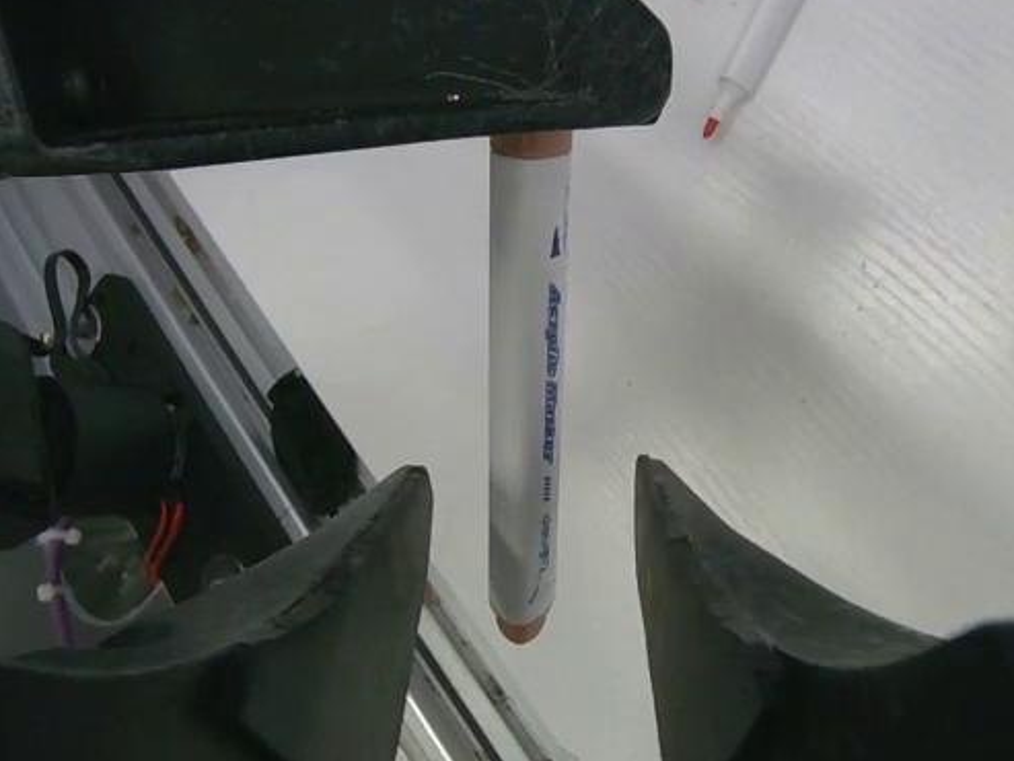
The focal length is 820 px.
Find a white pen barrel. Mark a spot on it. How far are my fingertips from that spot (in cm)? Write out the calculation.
Where the fingertips would meet: at (530, 481), depth ~ 14.9 cm
White pen barrel: at (529, 163), depth ~ 11.5 cm
Ahead = object depth - fingertip depth = 11.5 - 14.9 = -3.4 cm
Right of the fingertips ~ 0.1 cm
Down from the fingertips ~ -4.9 cm
Total distance = sqrt(ahead**2 + right**2 + down**2) = sqrt((-3.4)**2 + 0.1**2 + (-4.9)**2) = 6.0 cm
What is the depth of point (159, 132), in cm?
9.3
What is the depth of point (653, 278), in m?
0.295
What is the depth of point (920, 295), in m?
0.253
